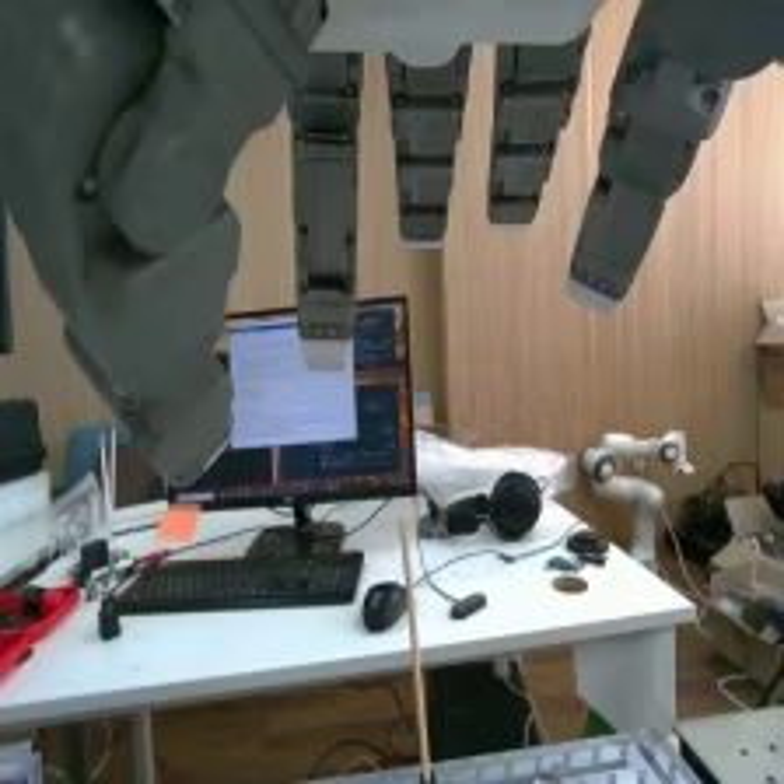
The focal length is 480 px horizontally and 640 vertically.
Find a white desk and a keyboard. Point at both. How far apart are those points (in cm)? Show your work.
White desk: at (523, 614), depth ≈ 73.4 cm
Keyboard: at (239, 582), depth ≈ 86.3 cm
Gap across the image ≈ 47.8 cm
Depth gap = 86.3 − 73.4 = 12.9 cm
Total distance = √(gap across the image² + depth gap²) = √(47.8² + 12.9²) = 49.5 cm
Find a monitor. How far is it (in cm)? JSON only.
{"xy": [295, 411], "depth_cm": 102.5}
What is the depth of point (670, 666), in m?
0.713
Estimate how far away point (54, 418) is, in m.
2.439
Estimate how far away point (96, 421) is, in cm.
246.7
